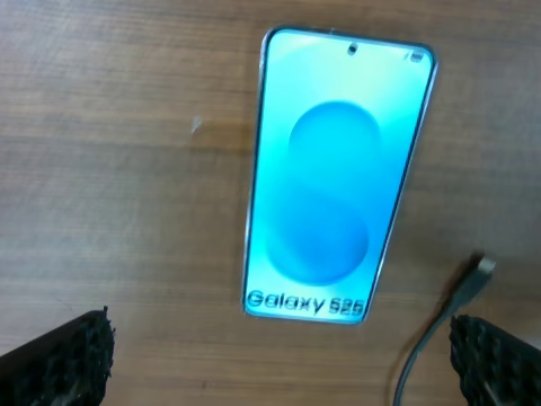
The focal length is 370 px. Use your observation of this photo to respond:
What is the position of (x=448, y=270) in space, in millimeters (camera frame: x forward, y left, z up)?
(201, -101, -38)

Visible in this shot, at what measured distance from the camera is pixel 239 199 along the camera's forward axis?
7.21 inches

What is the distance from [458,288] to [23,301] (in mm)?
247

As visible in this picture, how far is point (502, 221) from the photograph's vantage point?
18.8cm

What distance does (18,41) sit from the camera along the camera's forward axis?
6.05 inches

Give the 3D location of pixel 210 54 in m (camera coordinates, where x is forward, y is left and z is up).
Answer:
(0.155, 0.025, 0.062)

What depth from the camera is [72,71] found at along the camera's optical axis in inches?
6.24

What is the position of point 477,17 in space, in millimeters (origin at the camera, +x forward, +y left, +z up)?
(147, -86, 78)

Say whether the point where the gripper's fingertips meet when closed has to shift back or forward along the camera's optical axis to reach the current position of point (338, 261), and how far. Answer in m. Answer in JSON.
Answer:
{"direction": "forward", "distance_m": 0.092}

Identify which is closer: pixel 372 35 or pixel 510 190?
pixel 372 35

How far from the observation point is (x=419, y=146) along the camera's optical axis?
17.1cm

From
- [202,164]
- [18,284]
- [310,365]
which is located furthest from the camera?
[310,365]

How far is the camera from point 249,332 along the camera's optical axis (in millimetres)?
221

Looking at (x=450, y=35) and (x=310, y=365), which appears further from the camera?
(x=310, y=365)

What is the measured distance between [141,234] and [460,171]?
16.5 centimetres

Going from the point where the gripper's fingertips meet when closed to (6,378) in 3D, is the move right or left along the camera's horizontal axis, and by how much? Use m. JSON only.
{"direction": "left", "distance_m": 0.049}

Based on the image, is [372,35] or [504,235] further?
[504,235]

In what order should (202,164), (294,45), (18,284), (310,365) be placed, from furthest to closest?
(310,365), (18,284), (202,164), (294,45)

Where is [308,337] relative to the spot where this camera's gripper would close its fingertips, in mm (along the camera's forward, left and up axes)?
(127, -19, -49)

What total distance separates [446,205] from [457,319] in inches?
2.81

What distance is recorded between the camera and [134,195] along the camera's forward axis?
18.3cm

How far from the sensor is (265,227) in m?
0.180

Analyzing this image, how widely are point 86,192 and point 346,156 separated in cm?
12.7

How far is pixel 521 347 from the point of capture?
7.1cm

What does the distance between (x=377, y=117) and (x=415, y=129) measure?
1.8cm

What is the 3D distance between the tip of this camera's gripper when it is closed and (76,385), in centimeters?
5.0

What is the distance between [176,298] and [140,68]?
12.3 cm
